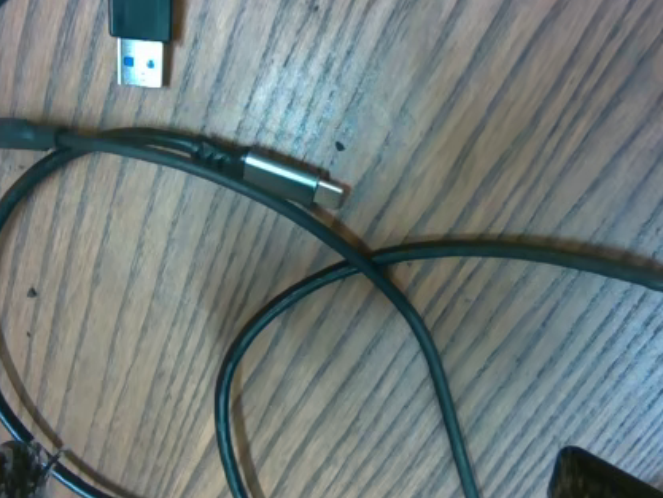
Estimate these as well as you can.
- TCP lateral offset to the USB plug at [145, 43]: Left by 0.044 metres
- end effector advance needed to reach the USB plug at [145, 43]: 0.084 metres
